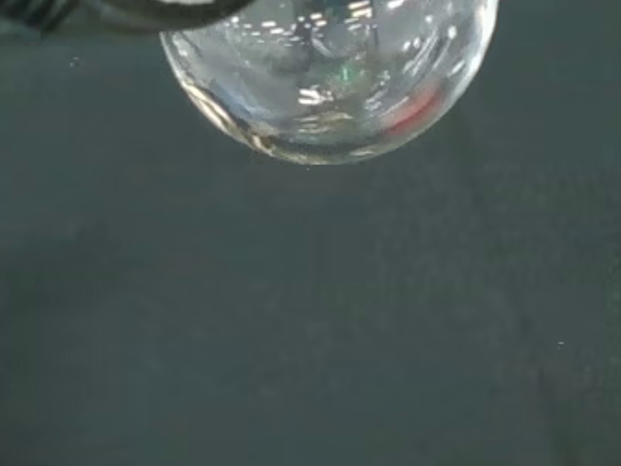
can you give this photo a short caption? clear rounded object over a dark surface
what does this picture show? a shiny, transparent rounded object pokes in from the top edge, with part of something dark beside it at the upper left and a mostly empty dark grey-green surface below.
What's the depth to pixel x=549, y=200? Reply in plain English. The depth is 0.443 m.
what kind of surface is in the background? a plain, dark grey-green surface
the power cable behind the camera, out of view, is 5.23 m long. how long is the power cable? the power cable is 5.23 m long.
